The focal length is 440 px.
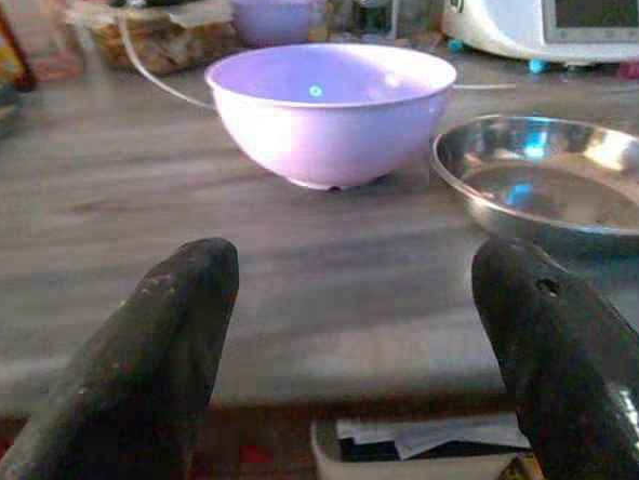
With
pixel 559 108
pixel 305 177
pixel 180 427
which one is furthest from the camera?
pixel 559 108

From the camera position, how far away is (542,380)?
7.0 centimetres

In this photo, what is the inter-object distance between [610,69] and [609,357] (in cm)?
58.6

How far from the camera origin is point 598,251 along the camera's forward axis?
0.195 meters

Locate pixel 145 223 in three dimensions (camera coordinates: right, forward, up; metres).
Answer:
(-0.095, 0.242, 0.009)

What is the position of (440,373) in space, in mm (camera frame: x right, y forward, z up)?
(45, 163, -50)

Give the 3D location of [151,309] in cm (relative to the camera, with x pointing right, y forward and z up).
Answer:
(-2.6, 6.8, -1.1)

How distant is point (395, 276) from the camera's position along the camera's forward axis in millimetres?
203

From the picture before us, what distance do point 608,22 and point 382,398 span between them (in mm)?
531

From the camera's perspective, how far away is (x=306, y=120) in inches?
8.31

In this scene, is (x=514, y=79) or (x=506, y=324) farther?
(x=514, y=79)

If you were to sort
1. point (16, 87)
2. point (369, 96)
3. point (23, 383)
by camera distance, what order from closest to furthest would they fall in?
point (23, 383) < point (369, 96) < point (16, 87)

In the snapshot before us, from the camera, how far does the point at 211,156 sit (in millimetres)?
312

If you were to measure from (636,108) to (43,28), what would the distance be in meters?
0.626

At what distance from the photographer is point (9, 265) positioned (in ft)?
0.697

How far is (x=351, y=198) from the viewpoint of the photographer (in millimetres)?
258

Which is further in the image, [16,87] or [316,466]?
[316,466]

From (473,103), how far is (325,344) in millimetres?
324

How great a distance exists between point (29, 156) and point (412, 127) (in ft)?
0.884

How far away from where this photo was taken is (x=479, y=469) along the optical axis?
0.670 m

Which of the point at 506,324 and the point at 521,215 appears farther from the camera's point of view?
the point at 521,215

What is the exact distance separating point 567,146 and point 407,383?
198mm

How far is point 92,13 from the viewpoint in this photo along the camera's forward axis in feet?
1.484
